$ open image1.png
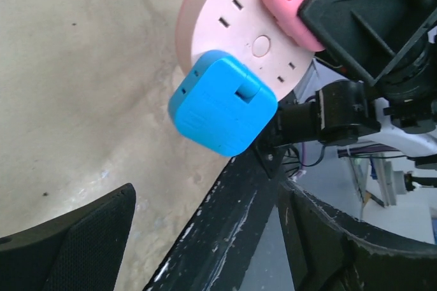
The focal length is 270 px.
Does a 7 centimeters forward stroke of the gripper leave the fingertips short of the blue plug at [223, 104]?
No.

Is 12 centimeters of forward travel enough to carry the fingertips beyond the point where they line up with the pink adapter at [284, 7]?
Yes.

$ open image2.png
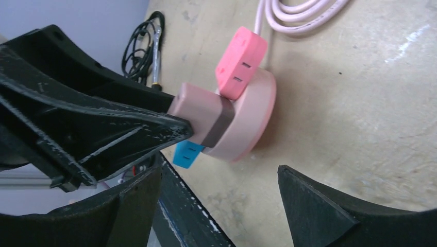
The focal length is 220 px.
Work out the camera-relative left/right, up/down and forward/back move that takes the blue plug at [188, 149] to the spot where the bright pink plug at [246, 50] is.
Right by 5.0 centimeters, up by 7.8 centimeters, back by 5.2 centimeters.

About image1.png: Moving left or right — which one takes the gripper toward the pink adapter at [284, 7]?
Right.

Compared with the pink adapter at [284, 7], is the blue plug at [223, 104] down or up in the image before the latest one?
Down.

